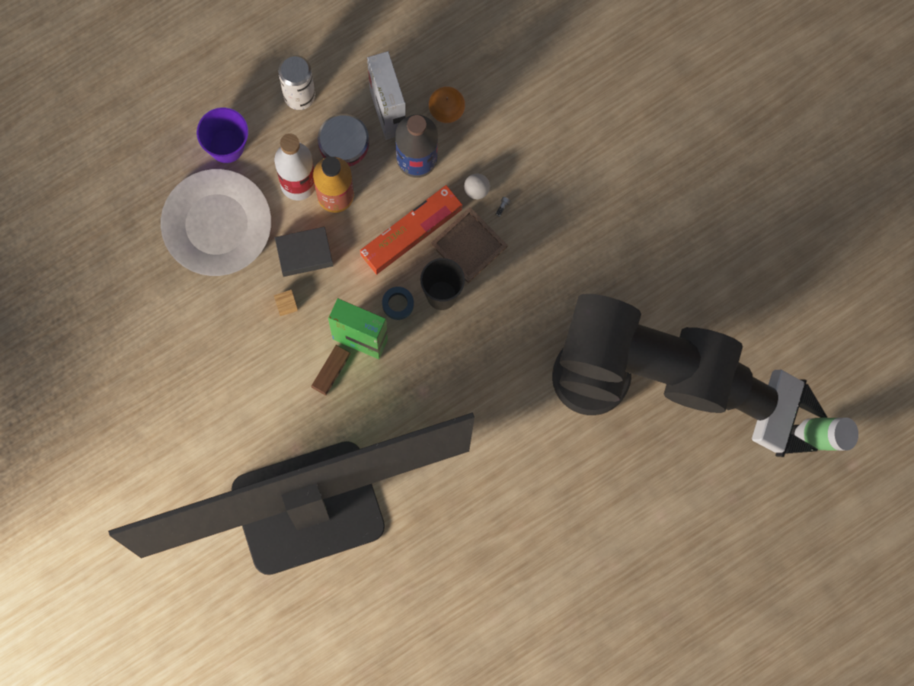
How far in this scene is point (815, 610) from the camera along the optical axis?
3314 millimetres

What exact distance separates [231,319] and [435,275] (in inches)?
13.59

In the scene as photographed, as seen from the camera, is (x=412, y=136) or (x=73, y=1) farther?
(x=73, y=1)

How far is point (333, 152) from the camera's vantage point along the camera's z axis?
3416 mm

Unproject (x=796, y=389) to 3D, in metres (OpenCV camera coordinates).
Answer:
(0.535, 0.073, 3.248)

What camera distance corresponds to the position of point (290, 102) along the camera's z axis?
343.2 cm

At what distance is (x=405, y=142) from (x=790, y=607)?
0.97 m

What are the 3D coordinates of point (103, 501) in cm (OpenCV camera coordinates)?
(-57.1, 25.6, 333.1)

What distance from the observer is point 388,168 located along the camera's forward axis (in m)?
3.45

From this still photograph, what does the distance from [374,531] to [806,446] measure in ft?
2.31

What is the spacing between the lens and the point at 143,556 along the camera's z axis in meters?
3.22

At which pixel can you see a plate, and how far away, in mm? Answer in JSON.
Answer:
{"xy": [215, 222], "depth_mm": 3421}

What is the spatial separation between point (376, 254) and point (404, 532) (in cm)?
45.6

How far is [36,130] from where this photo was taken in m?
3.45

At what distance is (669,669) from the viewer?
329.2 centimetres

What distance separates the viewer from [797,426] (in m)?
3.32
